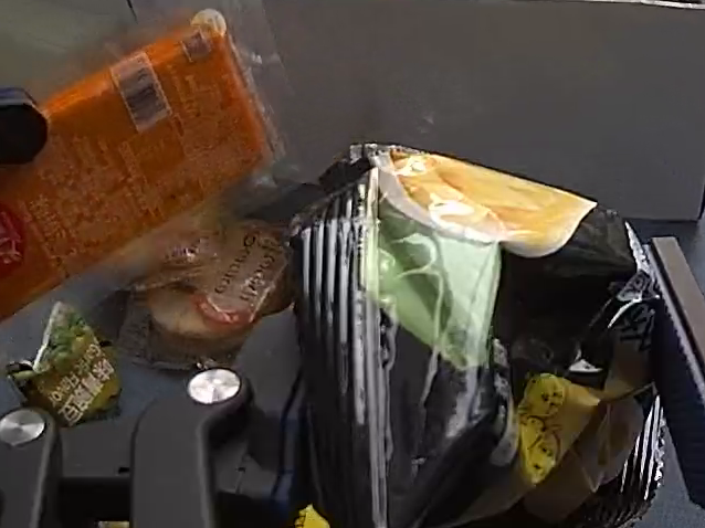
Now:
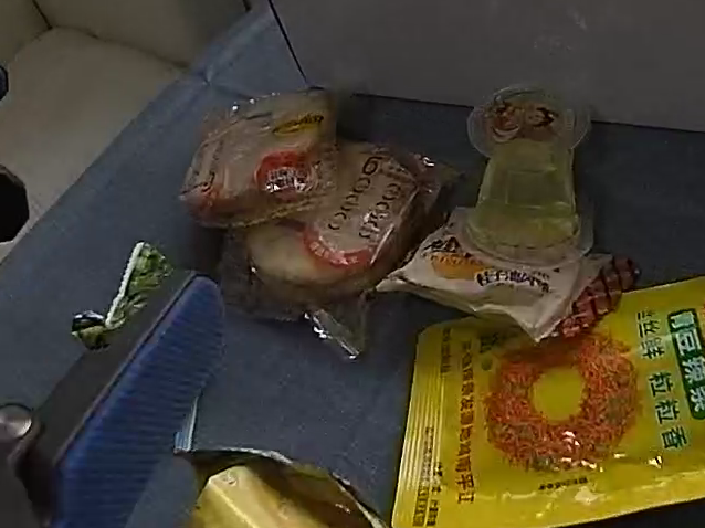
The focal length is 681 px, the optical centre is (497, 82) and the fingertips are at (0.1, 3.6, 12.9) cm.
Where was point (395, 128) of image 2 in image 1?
[269, 205]
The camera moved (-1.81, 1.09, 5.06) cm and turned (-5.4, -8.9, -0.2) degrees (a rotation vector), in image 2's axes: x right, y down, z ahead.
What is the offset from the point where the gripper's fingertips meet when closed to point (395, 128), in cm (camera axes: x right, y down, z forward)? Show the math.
In image 1: (269, 205)
Lens distortion: too large to triangulate
Estimated depth ≈ 31.5 cm
Right of the camera = (x - centre x) · depth / focal length = (395 - 497) · 31.5 / 681 = -4.7 cm
Down from the camera = (y - centre y) · depth / focal length = (128 - 82) · 31.5 / 681 = 2.1 cm
Offset = (right, down, depth) - fingertips = (-4.7, 2.1, 31.5) - (0.1, 3.6, 12.9) = (-4.8, -1.5, 18.6) cm
Between the fingers? no
